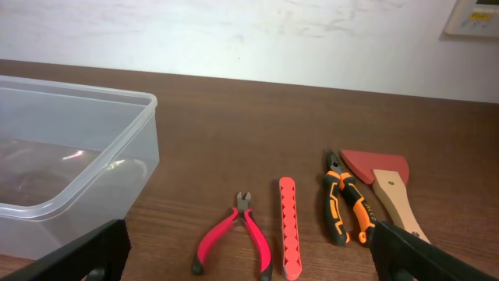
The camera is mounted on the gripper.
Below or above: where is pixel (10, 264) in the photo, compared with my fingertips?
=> Below
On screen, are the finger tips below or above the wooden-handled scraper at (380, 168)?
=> Below
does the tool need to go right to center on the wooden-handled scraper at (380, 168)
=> Yes
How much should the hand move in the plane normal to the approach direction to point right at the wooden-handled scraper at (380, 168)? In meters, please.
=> Right 0.187 meters, down 0.115 meters
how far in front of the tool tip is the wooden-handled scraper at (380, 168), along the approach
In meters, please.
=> 0.238 meters
